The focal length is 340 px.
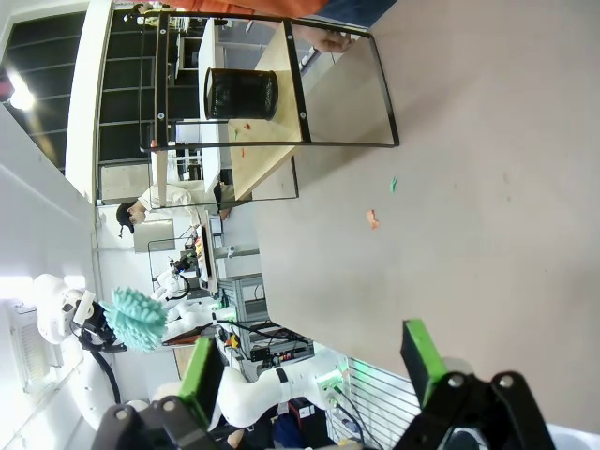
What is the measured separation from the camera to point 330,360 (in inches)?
40.40

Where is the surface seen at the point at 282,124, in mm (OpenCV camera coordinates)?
(-26, -157, 475)

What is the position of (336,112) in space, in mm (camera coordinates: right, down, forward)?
(70, -237, 638)

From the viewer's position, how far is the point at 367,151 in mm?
564

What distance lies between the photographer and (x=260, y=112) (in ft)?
1.603

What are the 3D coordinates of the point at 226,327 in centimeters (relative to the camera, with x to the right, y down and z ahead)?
(-57.1, 73.8, 248.2)

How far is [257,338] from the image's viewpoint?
242.3cm

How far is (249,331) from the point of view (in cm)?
233.1

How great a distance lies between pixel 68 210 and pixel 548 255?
4.908m

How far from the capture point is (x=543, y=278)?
289mm

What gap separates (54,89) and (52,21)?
5.032ft

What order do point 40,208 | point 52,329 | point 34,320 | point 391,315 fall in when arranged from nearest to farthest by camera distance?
point 391,315
point 52,329
point 34,320
point 40,208

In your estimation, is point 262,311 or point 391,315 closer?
point 391,315

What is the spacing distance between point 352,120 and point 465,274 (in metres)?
0.341

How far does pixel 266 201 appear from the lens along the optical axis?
1.077 m

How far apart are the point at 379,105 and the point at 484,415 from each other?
50.4cm

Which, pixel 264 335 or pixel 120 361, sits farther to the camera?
pixel 120 361

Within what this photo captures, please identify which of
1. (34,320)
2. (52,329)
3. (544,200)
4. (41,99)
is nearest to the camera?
(544,200)

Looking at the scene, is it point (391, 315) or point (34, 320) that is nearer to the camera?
point (391, 315)

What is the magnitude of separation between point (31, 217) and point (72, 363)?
6.179 feet

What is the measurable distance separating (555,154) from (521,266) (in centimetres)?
12.7

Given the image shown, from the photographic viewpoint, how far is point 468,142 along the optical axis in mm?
366

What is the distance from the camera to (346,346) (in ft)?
2.275
